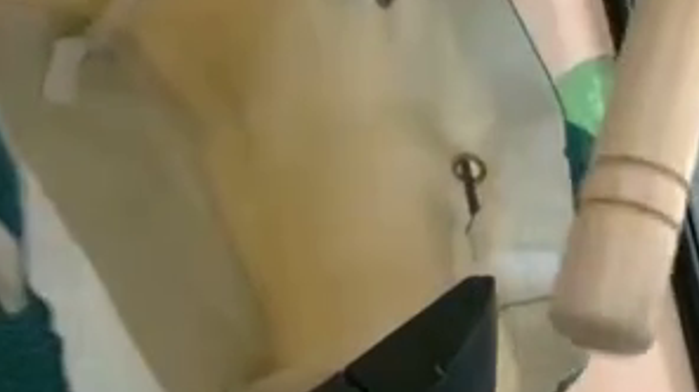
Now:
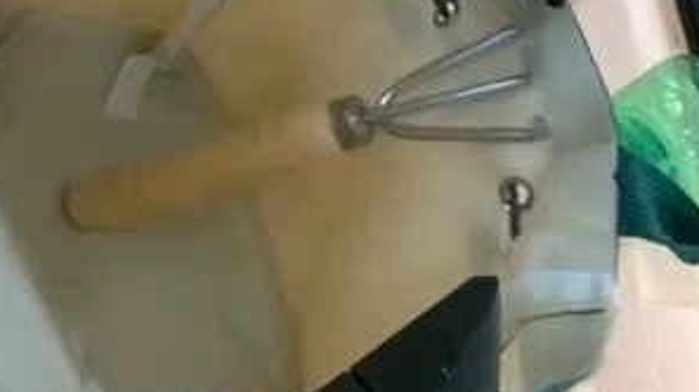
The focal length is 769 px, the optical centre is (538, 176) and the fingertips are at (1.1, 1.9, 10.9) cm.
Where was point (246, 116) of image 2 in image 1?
[187, 94]
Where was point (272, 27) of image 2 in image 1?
[209, 4]
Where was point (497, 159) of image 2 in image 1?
[446, 135]
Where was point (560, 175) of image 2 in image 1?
[510, 152]
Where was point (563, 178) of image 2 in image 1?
[513, 155]
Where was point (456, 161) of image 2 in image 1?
[407, 136]
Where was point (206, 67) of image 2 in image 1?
[142, 47]
